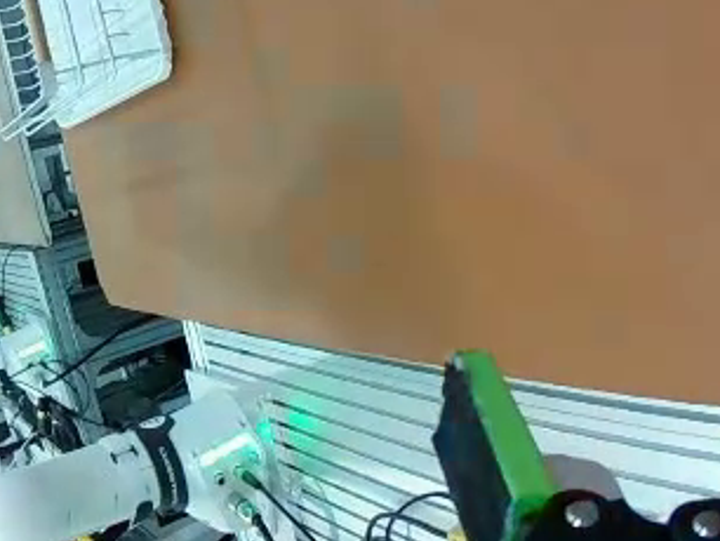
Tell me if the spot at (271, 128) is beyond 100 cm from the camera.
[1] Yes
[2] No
[2] No
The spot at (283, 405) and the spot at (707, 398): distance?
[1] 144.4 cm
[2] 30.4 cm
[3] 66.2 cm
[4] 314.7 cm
[3] 66.2 cm
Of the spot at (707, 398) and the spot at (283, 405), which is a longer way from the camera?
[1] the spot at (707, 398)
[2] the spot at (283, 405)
[2] the spot at (283, 405)
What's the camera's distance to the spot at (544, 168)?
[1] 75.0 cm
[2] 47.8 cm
[2] 47.8 cm
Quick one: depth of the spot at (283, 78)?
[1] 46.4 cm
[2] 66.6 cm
[2] 66.6 cm
